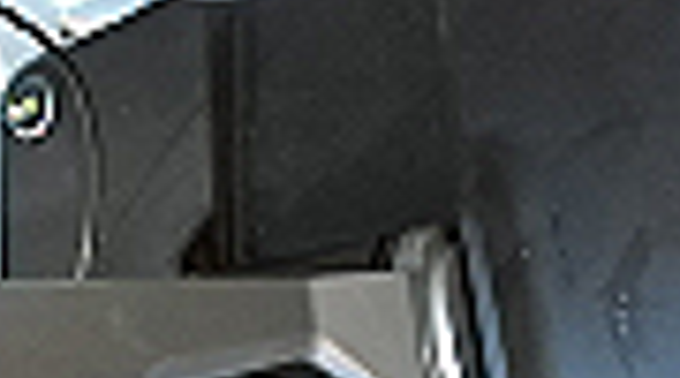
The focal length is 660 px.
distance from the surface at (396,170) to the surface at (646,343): 20 centimeters
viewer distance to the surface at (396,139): 48 centimeters
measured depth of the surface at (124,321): 16 centimeters
